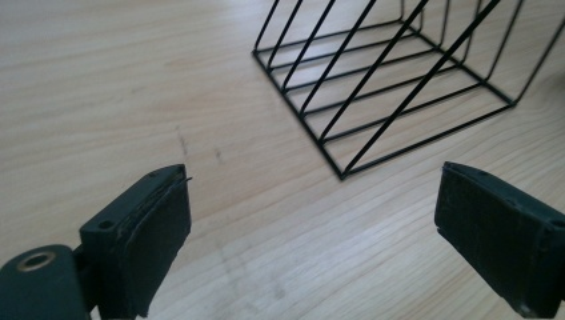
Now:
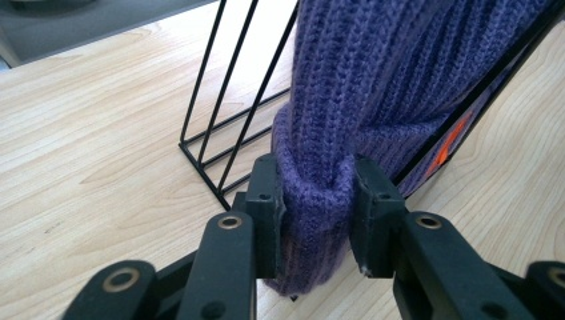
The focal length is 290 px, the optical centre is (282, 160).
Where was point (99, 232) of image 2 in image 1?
[174, 99]
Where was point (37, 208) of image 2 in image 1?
[128, 75]
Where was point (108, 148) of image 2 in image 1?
[190, 45]
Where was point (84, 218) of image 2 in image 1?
[164, 87]
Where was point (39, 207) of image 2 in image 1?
[129, 74]
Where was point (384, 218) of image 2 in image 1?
on the gripper
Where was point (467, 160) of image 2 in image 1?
[533, 111]
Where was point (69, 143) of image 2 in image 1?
[159, 37]
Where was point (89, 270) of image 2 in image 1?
[163, 122]
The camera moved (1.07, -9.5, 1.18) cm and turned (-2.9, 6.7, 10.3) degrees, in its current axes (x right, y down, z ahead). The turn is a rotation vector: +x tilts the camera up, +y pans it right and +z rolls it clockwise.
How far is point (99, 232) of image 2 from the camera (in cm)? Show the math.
Same point in image 1: (174, 99)
Lens distortion: small
With the camera's turn undone = (174, 99) rotated by (2.9, -6.7, -10.3) degrees = (121, 105)
Parallax in y = 105 - 232 = -127 px
Pixels from centre = 105 - 160 = -55 px
Depth = (focal length * move down - pixels from centre * move ahead) / parallax = (290 * (-9.5) - (-55) * 1.18) / (-127) = (-2755 - (-64.9)) / (-127) = -2690.1 / (-127) = 21.2 cm
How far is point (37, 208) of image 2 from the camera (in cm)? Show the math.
Same point in image 1: (128, 75)
Lens distortion: small
With the camera's turn undone = (128, 75) rotated by (2.9, -6.7, -10.3) degrees = (63, 87)
Parallax in y = 87 - 208 = -121 px
Pixels from centre = 87 - 160 = -73 px
Depth = (focal length * move down - pixels from centre * move ahead) / parallax = (290 * (-9.5) - (-73) * 1.18) / (-121) = (-2755 - (-86.14)) / (-121) = -2668.86 / (-121) = 22.1 cm
